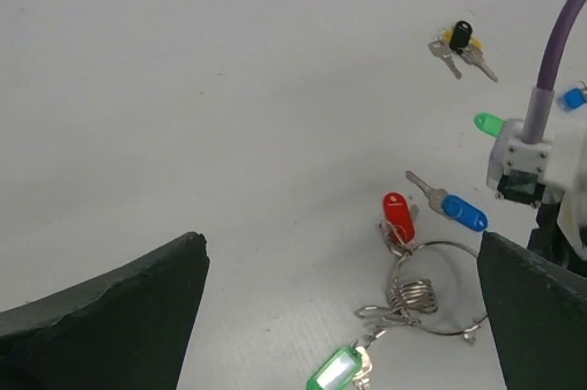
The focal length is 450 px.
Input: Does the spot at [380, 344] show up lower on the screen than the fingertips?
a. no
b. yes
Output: b. yes
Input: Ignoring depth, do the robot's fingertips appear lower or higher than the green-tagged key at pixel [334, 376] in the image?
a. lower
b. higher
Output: b. higher
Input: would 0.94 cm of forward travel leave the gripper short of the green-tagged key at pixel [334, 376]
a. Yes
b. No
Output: a. Yes
